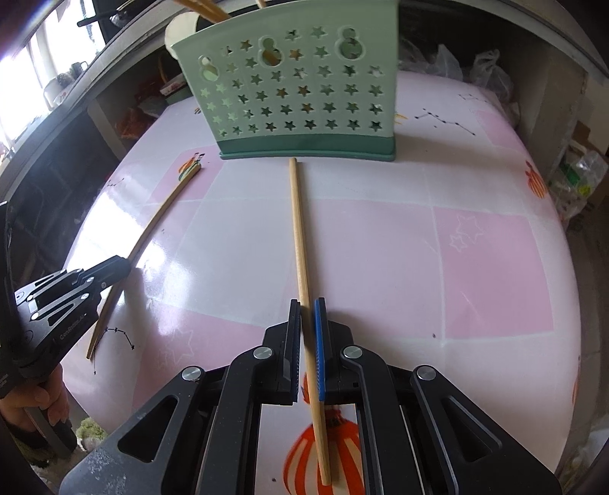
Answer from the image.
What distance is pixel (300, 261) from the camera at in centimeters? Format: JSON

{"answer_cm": 14.5}

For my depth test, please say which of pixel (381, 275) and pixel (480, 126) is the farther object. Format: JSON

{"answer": "pixel (480, 126)"}

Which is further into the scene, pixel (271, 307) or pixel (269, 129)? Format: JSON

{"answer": "pixel (269, 129)"}

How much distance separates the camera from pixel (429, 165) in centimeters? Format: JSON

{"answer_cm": 18.1}

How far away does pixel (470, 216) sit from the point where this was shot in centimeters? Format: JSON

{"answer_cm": 14.8}

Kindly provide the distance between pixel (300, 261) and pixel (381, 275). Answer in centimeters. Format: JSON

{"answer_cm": 5.0}

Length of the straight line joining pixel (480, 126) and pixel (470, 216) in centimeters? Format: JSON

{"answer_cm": 16.8}

